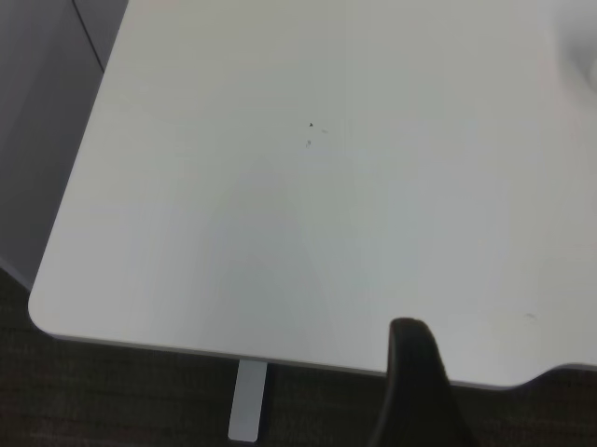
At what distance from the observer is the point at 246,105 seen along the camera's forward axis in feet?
1.93

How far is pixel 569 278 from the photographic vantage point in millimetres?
502

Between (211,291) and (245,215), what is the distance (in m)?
0.08

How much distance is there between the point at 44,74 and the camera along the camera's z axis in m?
1.01

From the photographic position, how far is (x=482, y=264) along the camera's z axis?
508 millimetres

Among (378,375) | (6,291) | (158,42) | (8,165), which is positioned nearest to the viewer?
(378,375)

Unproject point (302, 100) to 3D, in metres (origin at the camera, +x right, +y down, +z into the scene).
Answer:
(-0.002, -0.135, 0.590)

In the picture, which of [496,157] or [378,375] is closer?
[378,375]

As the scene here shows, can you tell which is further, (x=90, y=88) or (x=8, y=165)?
(x=90, y=88)

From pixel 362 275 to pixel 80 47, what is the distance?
898 millimetres

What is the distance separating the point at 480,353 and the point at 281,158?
0.836ft

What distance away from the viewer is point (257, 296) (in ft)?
1.62

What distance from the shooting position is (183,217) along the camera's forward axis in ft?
1.74

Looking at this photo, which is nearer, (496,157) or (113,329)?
(113,329)

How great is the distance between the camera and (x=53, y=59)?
1.04m

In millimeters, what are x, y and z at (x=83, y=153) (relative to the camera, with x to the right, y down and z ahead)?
(-216, -76, 562)

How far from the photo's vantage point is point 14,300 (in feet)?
4.97

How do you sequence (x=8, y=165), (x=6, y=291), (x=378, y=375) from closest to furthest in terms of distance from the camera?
(x=378, y=375), (x=8, y=165), (x=6, y=291)

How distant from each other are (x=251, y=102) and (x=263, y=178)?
92 millimetres

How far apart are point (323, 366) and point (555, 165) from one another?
0.976ft

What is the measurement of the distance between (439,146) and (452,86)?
0.08 meters

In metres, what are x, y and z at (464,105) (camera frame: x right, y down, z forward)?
(0.162, -0.127, 0.585)

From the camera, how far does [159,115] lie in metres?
0.58
